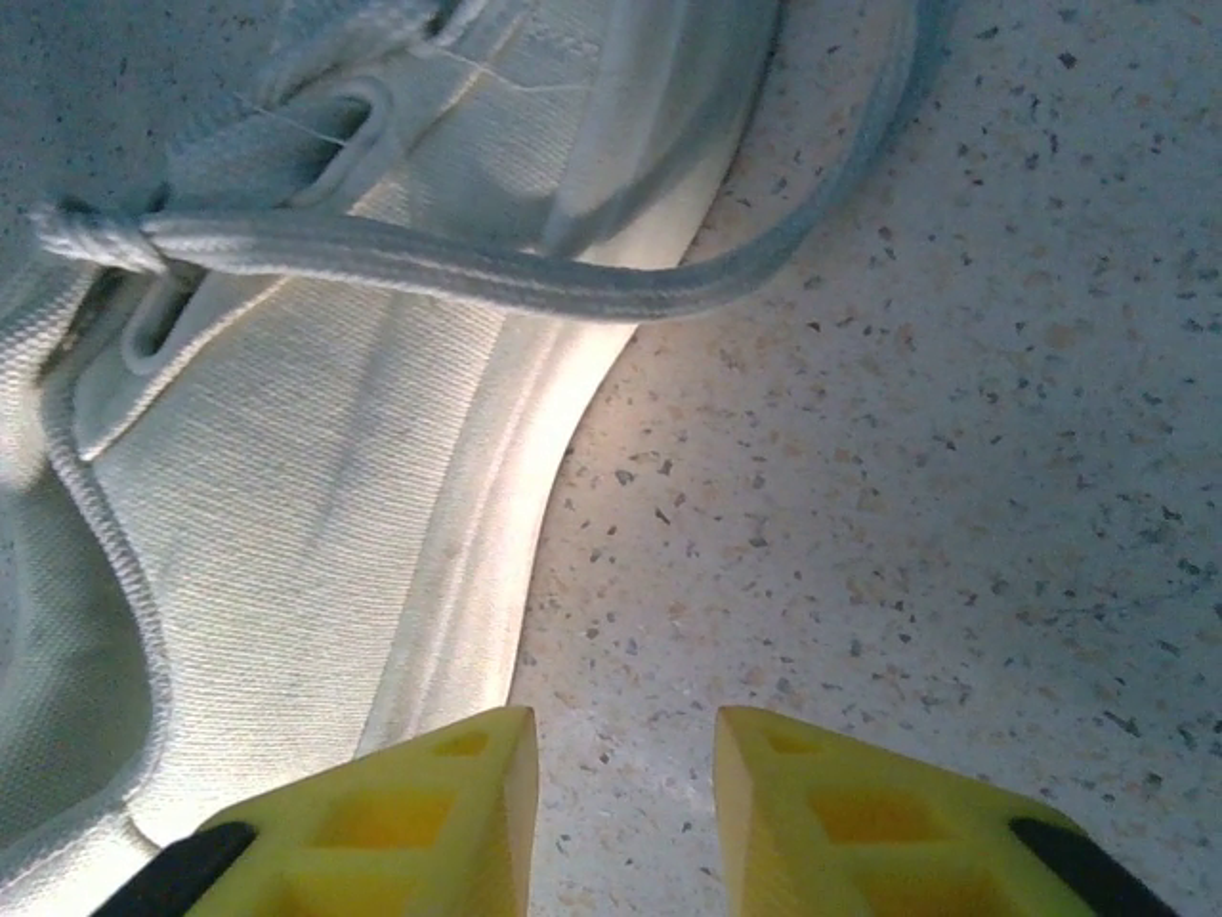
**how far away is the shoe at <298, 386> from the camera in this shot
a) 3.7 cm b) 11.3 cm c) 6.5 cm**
b) 11.3 cm

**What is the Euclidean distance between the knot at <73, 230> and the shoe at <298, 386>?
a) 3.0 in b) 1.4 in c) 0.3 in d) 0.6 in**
b) 1.4 in

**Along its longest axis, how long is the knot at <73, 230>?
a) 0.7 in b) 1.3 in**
a) 0.7 in

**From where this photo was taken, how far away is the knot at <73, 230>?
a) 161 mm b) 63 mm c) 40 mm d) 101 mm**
d) 101 mm

